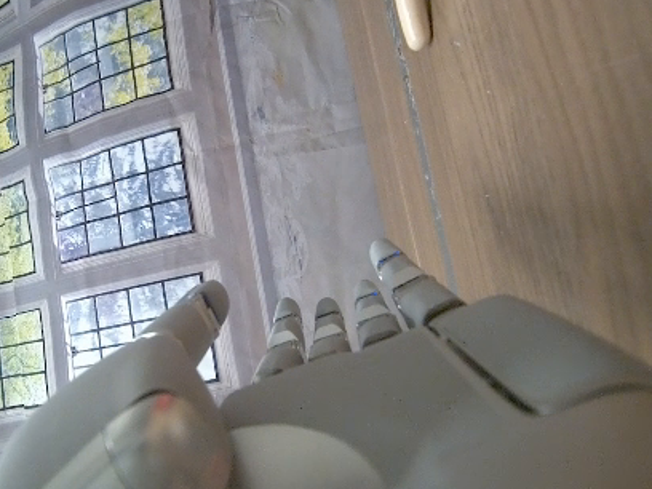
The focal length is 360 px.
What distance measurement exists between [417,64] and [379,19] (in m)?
0.112

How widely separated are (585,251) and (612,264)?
0.041 ft

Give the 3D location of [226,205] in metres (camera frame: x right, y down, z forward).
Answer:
(-0.165, -0.058, 0.563)

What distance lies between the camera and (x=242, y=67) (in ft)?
1.940

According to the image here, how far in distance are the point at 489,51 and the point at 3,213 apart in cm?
81.4

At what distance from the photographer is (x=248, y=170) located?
57.1 cm

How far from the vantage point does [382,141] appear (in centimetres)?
46.7

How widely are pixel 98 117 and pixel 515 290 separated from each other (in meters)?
0.671

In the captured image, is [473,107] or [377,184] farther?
[377,184]

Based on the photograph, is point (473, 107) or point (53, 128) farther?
point (53, 128)

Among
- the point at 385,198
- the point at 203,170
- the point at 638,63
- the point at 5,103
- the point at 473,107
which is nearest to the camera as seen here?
the point at 638,63

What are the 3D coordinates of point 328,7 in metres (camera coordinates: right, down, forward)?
(-0.002, -0.356, 0.613)

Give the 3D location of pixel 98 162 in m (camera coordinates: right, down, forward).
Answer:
(-0.402, -0.134, 0.578)

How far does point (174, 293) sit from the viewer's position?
1.791 ft

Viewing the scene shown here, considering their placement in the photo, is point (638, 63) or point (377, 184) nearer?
point (638, 63)

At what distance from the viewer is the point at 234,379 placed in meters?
0.537

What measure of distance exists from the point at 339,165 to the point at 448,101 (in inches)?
13.14

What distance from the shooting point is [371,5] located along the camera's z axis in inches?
15.48

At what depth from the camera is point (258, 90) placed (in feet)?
1.929

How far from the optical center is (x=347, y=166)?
22.86 inches

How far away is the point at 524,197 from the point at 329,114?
0.446 meters

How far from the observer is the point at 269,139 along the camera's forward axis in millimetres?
579

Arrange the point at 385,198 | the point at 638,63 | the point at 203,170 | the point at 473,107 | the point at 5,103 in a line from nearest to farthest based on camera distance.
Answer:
1. the point at 638,63
2. the point at 473,107
3. the point at 385,198
4. the point at 203,170
5. the point at 5,103
